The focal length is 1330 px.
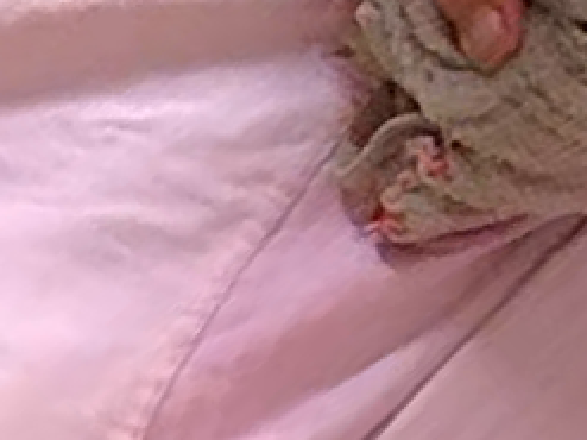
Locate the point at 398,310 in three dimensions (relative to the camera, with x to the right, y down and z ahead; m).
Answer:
(0.027, 0.023, 0.342)

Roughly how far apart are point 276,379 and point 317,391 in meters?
0.011

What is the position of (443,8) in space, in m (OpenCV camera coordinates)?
(0.038, -0.054, 0.338)

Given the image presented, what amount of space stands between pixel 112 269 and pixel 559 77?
0.128 m

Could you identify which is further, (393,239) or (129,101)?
(129,101)

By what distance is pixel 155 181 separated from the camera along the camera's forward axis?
14.38 inches

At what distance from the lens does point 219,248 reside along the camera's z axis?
356mm

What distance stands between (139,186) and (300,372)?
7.1 cm

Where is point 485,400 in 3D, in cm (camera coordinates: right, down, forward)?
(4.9, 4.6, 33.7)

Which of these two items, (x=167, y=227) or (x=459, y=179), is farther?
(x=167, y=227)

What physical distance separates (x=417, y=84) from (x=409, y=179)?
24 mm

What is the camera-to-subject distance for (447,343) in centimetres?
34.1

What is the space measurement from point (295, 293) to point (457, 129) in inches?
2.39

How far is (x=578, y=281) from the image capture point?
34.9 cm

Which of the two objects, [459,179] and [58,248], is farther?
[58,248]

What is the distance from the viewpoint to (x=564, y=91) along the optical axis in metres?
0.306

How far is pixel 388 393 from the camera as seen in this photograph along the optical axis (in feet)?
1.103

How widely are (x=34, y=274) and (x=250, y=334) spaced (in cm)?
6.4

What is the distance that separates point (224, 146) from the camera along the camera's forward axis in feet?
1.210

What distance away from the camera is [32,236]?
0.367 m

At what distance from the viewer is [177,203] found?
362 mm
